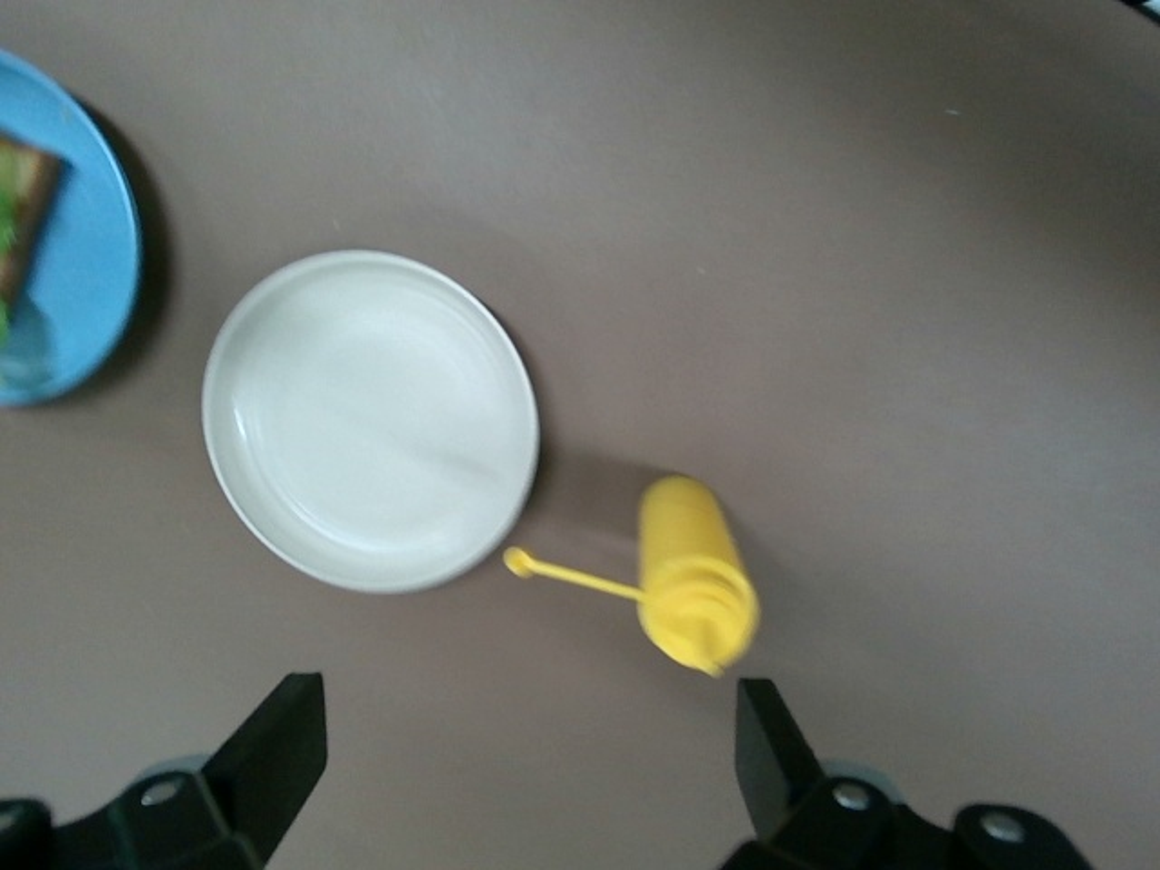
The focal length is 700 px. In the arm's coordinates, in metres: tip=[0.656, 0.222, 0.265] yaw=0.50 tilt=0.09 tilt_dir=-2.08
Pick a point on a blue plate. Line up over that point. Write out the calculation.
Blue plate: at (69, 316)
Spot straight below the gripper: (595, 464)
Error right in the image: about -0.322 m
Error up in the image: about 0.095 m
Image right, in the arm's axes = (cos(yaw), sin(yaw)) = (cos(0.50), sin(0.50)) = (0.878, 0.479)
Image up, in the arm's axes = (-sin(yaw), cos(yaw)) = (-0.479, 0.878)
Move = error right * image right + error up * image up = -0.322 * (0.878, 0.479) + 0.095 * (-0.479, 0.878) = (-0.328, -0.071) m
New position = tip + move = (0.656, 0.222) + (-0.328, -0.071) = (0.328, 0.151) m
Distance to move = sqrt((-0.328)^2 + (-0.071)^2) = 0.336 m
Lined up to begin with (within 0.02 m)? 0.336 >= 0.02, so no
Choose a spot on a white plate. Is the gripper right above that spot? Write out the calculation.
White plate: at (368, 403)
Spot straight below the gripper: (595, 464)
Error right in the image: about -0.136 m
Error up in the image: about 0.039 m
Image right, in the arm's axes = (cos(yaw), sin(yaw)) = (cos(0.50), sin(0.50)) = (0.878, 0.479)
Image up, in the arm's axes = (-sin(yaw), cos(yaw)) = (-0.479, 0.878)
Move = error right * image right + error up * image up = -0.136 * (0.878, 0.479) + 0.039 * (-0.479, 0.878) = (-0.138, -0.031) m
New position = tip + move = (0.656, 0.222) + (-0.138, -0.031) = (0.518, 0.191) m
Distance to move = sqrt((-0.138)^2 + (-0.031)^2) = 0.141 m
Lined up (within 0.02 m)? 0.141 >= 0.02, so no
